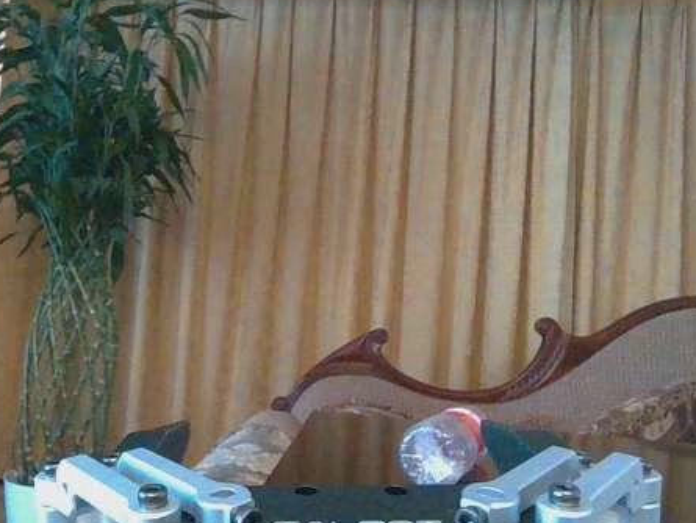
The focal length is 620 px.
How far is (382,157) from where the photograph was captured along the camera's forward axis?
2.678 metres

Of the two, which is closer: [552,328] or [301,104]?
[552,328]

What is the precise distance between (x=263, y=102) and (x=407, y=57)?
2.134ft

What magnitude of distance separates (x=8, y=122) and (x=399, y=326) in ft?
5.371

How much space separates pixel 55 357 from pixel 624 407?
1845 millimetres

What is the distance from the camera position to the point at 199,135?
271.7cm

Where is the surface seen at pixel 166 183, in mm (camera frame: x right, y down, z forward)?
(-690, -294, 2316)

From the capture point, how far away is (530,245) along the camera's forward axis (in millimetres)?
2605

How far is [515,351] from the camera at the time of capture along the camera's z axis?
2.566m

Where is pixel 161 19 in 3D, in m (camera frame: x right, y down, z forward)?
(-0.665, -0.862, 2.190)

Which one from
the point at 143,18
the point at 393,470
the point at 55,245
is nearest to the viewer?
the point at 393,470

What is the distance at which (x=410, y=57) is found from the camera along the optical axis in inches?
106.81

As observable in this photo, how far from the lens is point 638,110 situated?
8.849ft

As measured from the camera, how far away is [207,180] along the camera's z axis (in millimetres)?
2697

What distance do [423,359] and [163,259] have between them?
1209 mm

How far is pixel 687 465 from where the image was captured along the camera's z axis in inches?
30.30

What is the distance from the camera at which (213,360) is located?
265.1 cm

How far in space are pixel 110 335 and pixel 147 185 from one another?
0.571 meters

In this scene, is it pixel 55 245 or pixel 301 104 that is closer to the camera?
pixel 55 245

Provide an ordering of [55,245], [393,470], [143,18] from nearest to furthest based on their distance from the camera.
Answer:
[393,470] → [55,245] → [143,18]

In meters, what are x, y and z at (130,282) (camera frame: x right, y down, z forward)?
(-0.955, 0.092, 2.646)

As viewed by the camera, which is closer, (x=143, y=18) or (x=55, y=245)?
(x=55, y=245)

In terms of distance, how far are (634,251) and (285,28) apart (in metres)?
1.770
